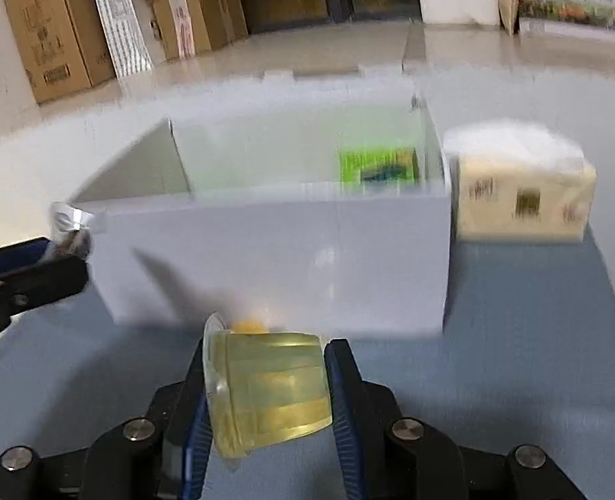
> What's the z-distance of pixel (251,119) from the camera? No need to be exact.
42 centimeters.
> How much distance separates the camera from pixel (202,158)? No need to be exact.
46 centimeters.
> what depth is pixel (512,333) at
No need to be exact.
27 centimeters.
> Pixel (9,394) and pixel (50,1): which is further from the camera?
Pixel (50,1).
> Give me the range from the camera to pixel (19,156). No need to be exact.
72 centimeters.
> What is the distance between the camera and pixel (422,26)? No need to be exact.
73 centimeters.
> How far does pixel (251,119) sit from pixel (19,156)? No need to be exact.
64 centimeters.
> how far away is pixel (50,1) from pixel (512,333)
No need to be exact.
102 centimeters.
